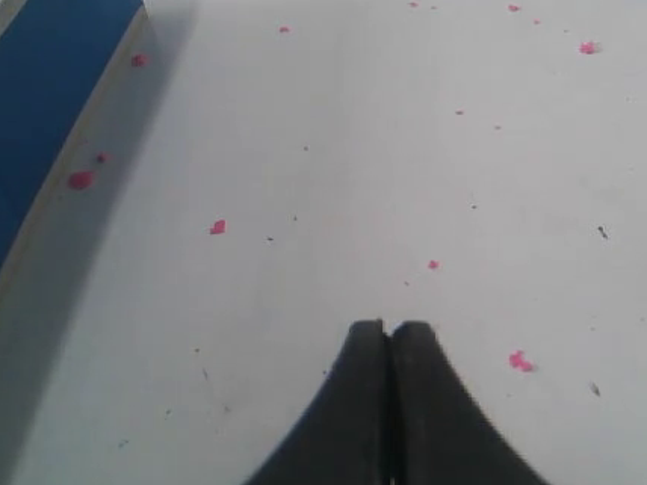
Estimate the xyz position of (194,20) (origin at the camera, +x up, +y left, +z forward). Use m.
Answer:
(0.141, 0.082, 0.472)

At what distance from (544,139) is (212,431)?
20.4 cm

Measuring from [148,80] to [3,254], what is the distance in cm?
14.4

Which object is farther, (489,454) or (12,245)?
(12,245)

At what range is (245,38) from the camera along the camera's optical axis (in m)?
0.45

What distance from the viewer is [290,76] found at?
417 millimetres

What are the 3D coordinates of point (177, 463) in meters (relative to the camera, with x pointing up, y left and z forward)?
(-0.074, 0.049, 0.268)

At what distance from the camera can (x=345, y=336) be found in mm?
293

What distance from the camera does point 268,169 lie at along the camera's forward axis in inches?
14.38

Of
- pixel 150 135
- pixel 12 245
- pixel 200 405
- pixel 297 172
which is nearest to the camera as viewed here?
pixel 200 405

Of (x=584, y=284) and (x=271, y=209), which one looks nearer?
(x=584, y=284)

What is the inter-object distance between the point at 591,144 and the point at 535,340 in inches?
4.71

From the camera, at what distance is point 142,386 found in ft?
0.95

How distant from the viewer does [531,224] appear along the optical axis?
0.32m

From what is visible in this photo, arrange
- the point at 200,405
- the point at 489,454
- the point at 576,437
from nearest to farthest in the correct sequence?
the point at 489,454 → the point at 576,437 → the point at 200,405

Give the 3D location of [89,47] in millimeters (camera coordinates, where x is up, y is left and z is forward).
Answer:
(105, 125, 405)

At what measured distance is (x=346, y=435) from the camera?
85 mm

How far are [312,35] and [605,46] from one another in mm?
171

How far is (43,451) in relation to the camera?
278 mm

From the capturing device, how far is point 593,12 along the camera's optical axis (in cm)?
42.7

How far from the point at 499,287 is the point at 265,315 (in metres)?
0.10

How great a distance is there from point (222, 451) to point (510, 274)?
0.425 feet

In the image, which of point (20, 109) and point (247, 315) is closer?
point (247, 315)
